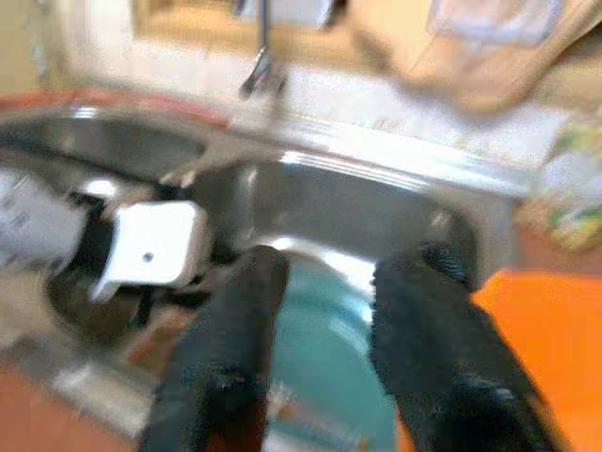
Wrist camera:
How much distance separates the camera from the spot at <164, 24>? 68.2 cm
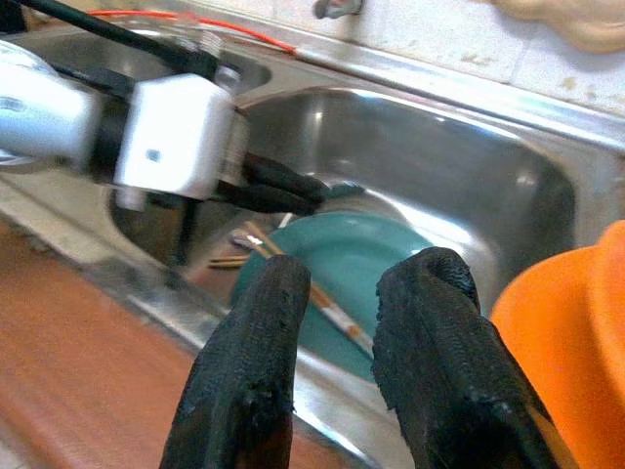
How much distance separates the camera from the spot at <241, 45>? 62.2 cm
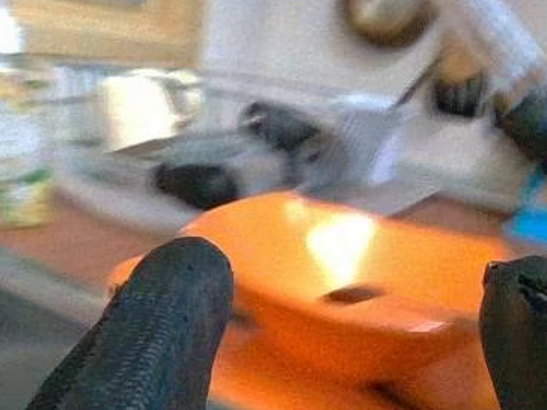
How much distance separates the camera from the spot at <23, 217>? 47.4 cm
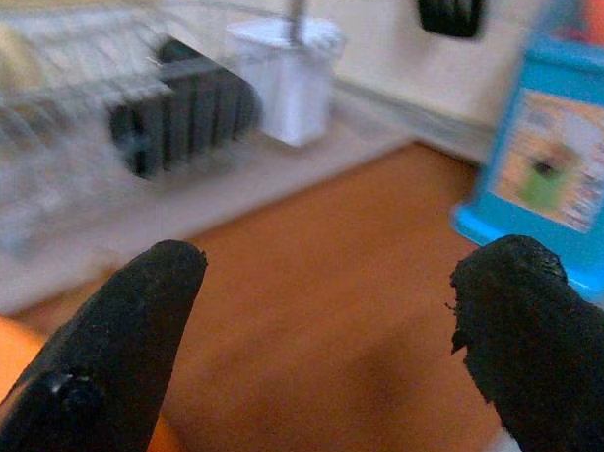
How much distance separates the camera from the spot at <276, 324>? 23.3 cm
